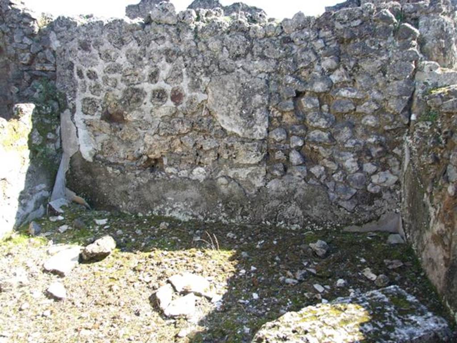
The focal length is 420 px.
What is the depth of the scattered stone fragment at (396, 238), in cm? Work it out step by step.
Endpoints: (386, 240), (404, 240)
Actual size ≈ 13.5 cm
Size in pixels = 404 - 386 = 18 px
Depth = focal length × actual size / size in pixels = 420 × 13.5 / 18 = 315.0 cm
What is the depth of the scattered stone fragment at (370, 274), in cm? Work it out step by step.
Endpoints: (364, 269), (375, 280)
Actual size ≈ 10.9 cm
Size in pixels = √((375 - 364)² + (280 - 269)²) = 16 px
Depth = focal length × actual size / size in pixels = 420 × 10.9 / 16 = 286.1 cm
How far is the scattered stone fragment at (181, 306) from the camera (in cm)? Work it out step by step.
Endpoints: (163, 313), (195, 300)
Actual size ≈ 21.4 cm
Size in pixels = √((195 - 163)² + (313 - 300)²) = 35 px
Depth = focal length × actual size / size in pixels = 420 × 21.4 / 35 = 256.8 cm
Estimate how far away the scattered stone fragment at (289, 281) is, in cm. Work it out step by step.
Endpoints: (279, 279), (298, 282)
Actual size ≈ 13.0 cm
Size in pixels = √((298 - 279)² + (282 - 279)²) = 19 px
Depth = focal length × actual size / size in pixels = 420 × 13.0 / 19 = 287.4 cm
